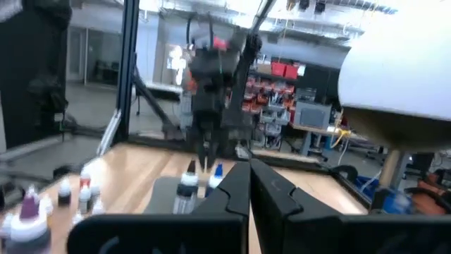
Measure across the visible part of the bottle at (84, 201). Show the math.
Real size ~ 4.7 cm
Edge pixels: (84, 185), (84, 213)
Apparent size = 213 - 185 = 28 px
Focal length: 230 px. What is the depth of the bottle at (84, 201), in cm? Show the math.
Depth = focal length * real size / apparent size = 230 * 4.7 / 28 = 38.6 cm
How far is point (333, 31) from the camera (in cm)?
434.2
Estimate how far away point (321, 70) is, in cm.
457.1
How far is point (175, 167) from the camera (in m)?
0.636
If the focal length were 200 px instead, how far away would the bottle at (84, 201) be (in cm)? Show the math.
Depth = focal length * real size / apparent size = 200 * 4.7 / 28 = 33.6 cm
